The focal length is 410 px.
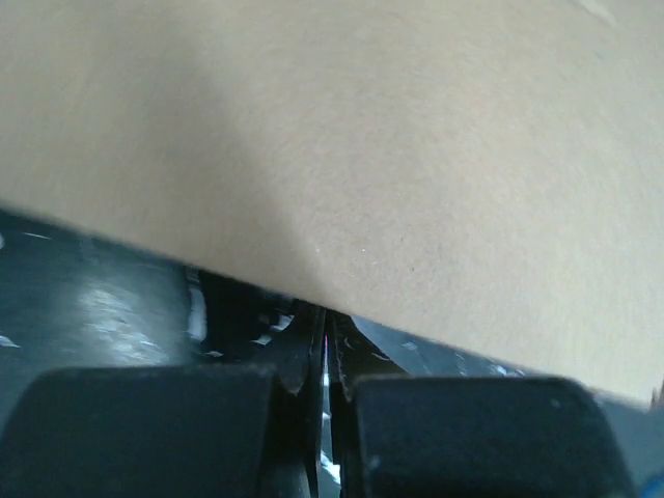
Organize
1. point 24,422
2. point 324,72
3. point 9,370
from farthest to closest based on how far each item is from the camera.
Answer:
1. point 324,72
2. point 9,370
3. point 24,422

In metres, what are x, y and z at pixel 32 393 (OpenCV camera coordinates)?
(-0.029, 0.014, 0.039)

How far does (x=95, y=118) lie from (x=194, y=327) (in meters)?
0.08

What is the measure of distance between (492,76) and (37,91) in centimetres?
17.4

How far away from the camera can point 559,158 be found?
180mm

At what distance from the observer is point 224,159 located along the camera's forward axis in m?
0.15

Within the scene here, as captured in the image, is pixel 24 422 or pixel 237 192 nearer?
pixel 24 422

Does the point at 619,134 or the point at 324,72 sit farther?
the point at 619,134

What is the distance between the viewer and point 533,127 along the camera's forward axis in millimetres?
178

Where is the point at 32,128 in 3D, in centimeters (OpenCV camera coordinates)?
(-10.0, -4.1, 13.3)

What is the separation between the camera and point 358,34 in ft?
0.53

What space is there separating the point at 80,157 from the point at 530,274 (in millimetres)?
184

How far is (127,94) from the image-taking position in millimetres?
141

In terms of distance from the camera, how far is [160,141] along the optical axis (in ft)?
0.47

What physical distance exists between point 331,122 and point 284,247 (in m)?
0.05

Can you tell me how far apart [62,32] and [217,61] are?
49 millimetres

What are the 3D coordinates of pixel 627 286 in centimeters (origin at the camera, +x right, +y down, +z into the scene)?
(13.9, 1.6, 18.9)

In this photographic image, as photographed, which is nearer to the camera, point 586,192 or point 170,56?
point 170,56

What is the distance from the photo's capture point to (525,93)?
0.18m

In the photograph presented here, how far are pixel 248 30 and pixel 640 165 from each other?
183mm

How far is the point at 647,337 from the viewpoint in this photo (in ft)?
0.62

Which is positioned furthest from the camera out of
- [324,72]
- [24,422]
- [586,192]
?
[586,192]

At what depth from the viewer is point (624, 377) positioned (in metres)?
0.19
